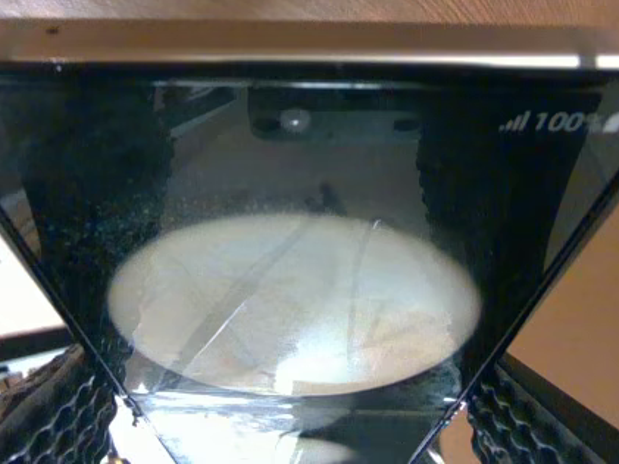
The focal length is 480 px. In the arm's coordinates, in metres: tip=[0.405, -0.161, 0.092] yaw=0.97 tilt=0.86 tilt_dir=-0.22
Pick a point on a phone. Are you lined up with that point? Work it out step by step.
Phone: at (297, 201)
Spot straight below the gripper: (295, 369)
Error right in the image ≈ 0.008 m
Error up in the image ≈ 0.044 m
Image right, in the arm's axes = (cos(yaw), sin(yaw)) = (cos(0.97), sin(0.97)) = (0.565, 0.825)
Image up, in the arm's axes = (-sin(yaw), cos(yaw)) = (-0.825, 0.565)
Move = error right * image right + error up * image up = 0.008 * (0.565, 0.825) + 0.044 * (-0.825, 0.565) = (-0.032, 0.031) m
New position = tip + move = (0.405, -0.161) + (-0.032, 0.031) = (0.373, -0.130) m
Distance to move = sqrt((-0.032)^2 + 0.031^2) = 0.045 m
Lined up (within 0.02 m)? 0.045 >= 0.02, so no
